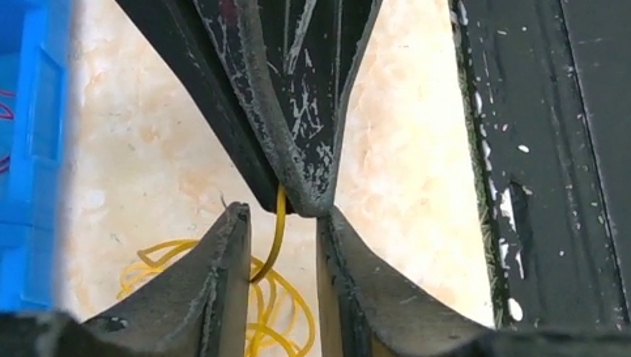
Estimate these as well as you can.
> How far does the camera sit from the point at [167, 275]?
9.6 cm
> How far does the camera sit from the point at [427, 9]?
37.8 cm
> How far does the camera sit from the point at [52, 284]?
33.9 cm
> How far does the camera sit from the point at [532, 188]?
34.4 cm
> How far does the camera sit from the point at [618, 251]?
32.8 cm
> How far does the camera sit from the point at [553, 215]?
33.9 cm
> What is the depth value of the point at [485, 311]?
33.4 cm
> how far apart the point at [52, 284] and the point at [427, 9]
29.8 cm
